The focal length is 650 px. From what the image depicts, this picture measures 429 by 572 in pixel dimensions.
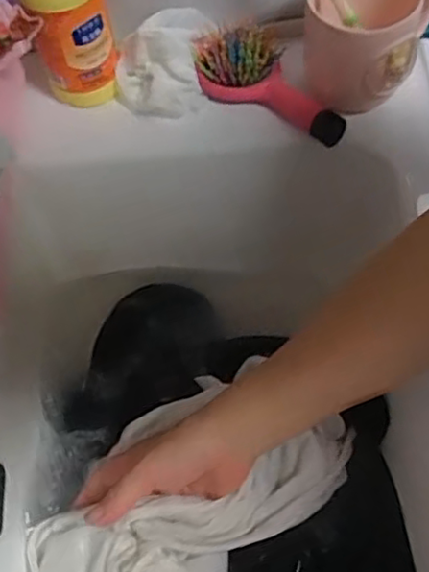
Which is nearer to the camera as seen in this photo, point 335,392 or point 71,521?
point 335,392

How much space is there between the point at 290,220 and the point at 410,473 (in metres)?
0.246

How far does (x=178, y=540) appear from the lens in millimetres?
442

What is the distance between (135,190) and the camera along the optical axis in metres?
0.591

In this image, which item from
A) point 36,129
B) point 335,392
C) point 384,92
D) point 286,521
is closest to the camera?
point 335,392

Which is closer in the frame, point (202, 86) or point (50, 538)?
point (50, 538)

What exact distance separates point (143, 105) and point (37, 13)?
0.340 ft

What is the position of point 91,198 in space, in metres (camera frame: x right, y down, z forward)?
(-0.107, -0.074, 0.589)

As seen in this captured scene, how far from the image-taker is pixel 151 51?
1.816 feet

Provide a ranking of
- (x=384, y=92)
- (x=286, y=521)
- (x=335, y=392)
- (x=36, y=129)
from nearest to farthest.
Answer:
(x=335, y=392), (x=286, y=521), (x=384, y=92), (x=36, y=129)

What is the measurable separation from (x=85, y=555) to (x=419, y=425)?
0.877ft

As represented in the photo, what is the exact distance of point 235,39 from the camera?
0.560m

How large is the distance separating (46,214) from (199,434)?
265mm

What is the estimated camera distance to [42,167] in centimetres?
56.1

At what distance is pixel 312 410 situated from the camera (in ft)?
1.353

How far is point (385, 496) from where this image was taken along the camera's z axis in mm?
487

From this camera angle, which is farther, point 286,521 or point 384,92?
point 384,92

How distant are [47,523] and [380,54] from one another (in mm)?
431

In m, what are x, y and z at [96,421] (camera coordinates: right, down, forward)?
(-0.099, 0.115, 0.540)

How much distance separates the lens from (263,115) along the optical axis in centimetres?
56.3

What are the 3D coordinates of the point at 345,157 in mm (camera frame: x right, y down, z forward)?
(111, -105, 558)

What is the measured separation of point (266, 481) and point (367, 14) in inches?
14.36

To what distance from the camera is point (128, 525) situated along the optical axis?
1.495 ft
